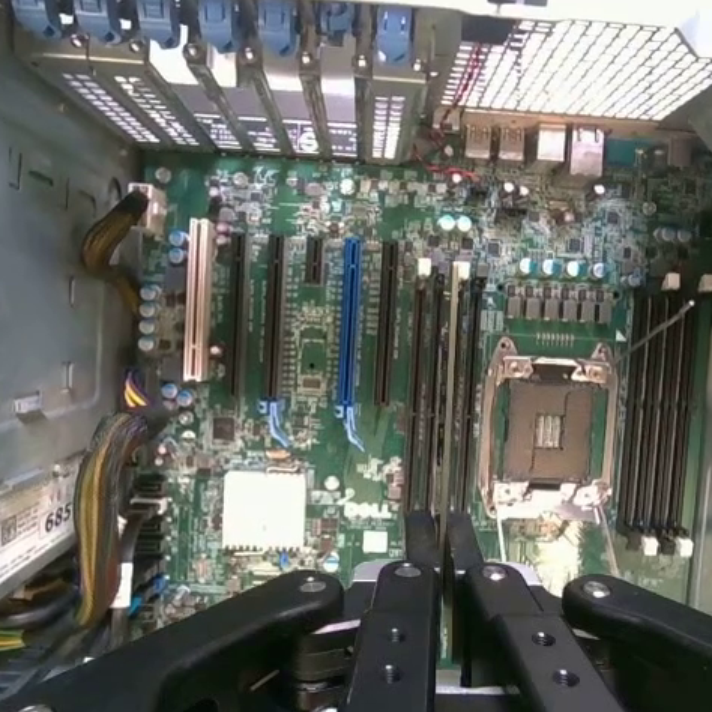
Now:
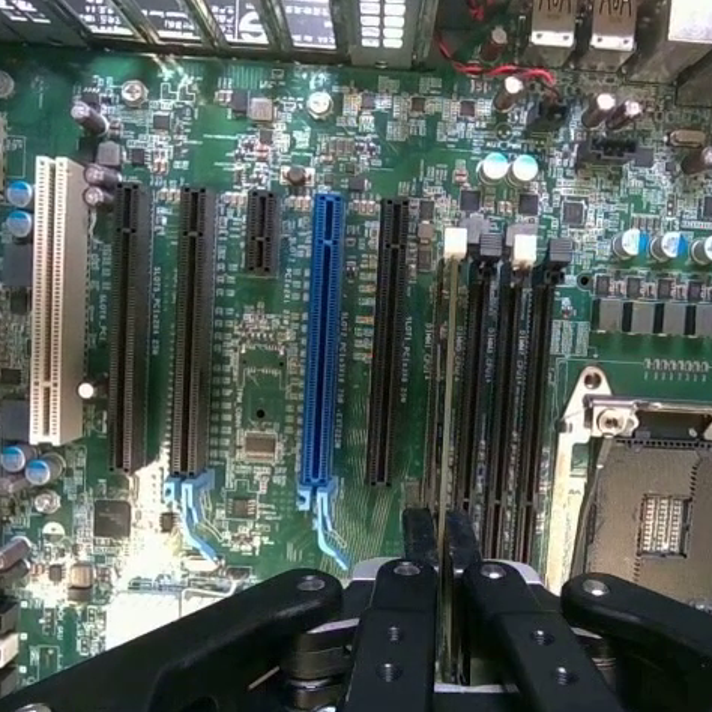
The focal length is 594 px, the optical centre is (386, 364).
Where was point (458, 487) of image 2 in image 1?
[428, 408]
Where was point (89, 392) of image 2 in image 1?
[216, 351]
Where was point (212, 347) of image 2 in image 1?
[284, 326]
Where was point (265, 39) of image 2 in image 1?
[315, 148]
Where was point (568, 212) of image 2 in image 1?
[491, 248]
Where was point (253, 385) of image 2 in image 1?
[307, 348]
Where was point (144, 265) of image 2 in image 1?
[246, 278]
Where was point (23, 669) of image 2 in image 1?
[169, 519]
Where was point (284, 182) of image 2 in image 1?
[326, 231]
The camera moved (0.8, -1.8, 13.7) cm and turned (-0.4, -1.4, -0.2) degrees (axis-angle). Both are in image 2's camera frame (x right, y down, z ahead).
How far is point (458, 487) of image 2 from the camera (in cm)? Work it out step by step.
Match in image 1: (428, 408)
Lens distortion: small
Without the rotation = (428, 408) rotated by (0.4, 1.4, 0.2) degrees = (442, 404)
Disparity in y = 404 - 487 = -83 px
Pixels from centre = 404 - 364 = 40 px
Depth = (focal length × move down - pixels from centre × move ahead) / disparity = (594 × (-1.8) - 40 × 13.7) / (-83) = (-1069.2 - 548) / (-83) = -1617.2 / (-83) = 19.5 cm
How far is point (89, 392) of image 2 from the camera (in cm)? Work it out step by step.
Match in image 1: (216, 351)
Lens distortion: small
Without the rotation = (216, 351) rotated by (0.4, 1.4, 0.2) degrees = (232, 346)
Disparity in x = 232 - 89 = 143 px
Pixels from centre = 232 - 386 = -154 px
Depth = (focal length × move right - pixels from centre × move ahead) / disparity = (594 × 0.8 - (-154) × 13.7) / 143 = (475.2 - (-2109.8)) / 143 = 2585 / 143 = 18.1 cm
